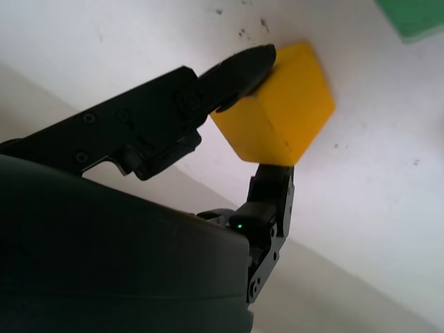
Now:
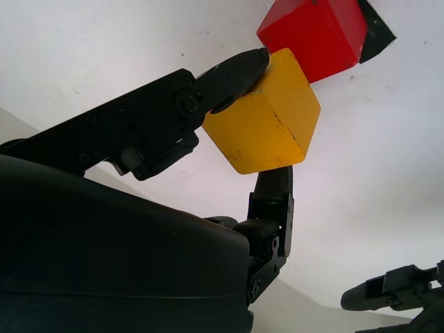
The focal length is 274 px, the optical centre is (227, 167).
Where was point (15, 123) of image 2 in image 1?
hidden
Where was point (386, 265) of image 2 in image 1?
out of view
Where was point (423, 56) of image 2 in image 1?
out of view
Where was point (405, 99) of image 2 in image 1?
out of view
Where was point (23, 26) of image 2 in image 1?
hidden
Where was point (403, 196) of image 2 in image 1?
out of view
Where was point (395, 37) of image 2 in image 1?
out of view
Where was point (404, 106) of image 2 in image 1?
out of view
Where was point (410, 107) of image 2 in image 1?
out of view
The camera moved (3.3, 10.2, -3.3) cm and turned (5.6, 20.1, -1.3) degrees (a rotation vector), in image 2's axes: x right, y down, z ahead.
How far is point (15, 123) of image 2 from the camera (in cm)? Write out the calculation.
In image 1: hidden, so can't triangulate
Depth by eye ≈ 56.8 cm
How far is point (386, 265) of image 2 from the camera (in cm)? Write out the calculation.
In image 1: out of view, so can't triangulate
Depth by eye ≈ 44.7 cm
